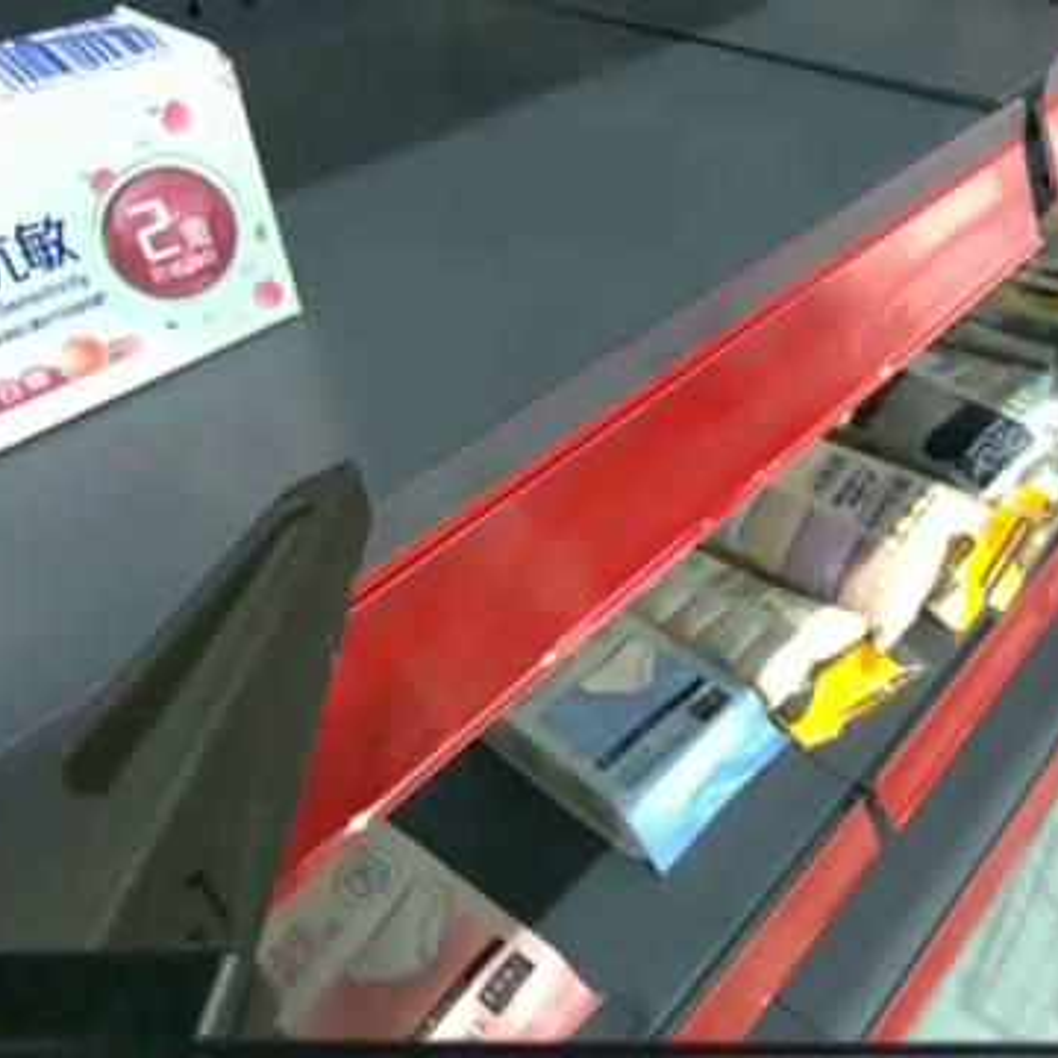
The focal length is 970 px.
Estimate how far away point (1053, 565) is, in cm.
76.0
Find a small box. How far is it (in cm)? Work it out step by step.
Position in the image: (645, 736)
Edge pixels: (570, 807), (708, 662)
Size in pixels = √((708 - 570)² + (807 - 662)²) = 200 px
True size ≈ 12.6 cm
Distance from the camera = focal length × true size / size in pixels = 970 × 12.6 / 200 = 61.1 cm
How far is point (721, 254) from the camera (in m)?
0.254
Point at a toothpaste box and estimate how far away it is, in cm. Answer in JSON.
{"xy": [10, 239], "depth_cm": 19.1}
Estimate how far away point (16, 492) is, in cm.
19.7
